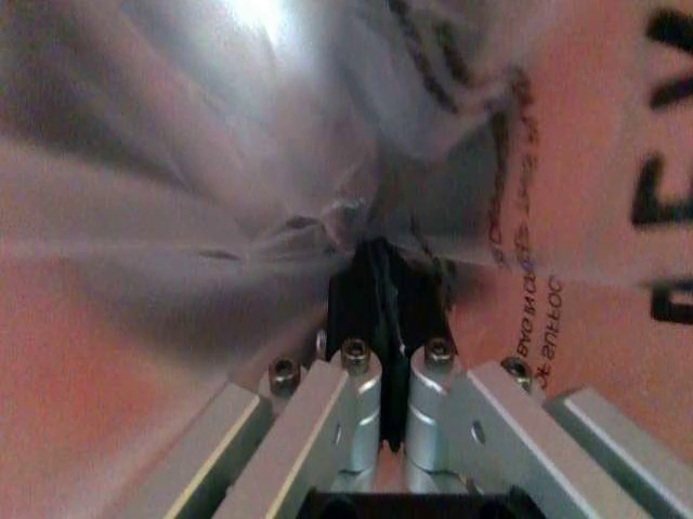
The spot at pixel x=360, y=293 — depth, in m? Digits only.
0.112
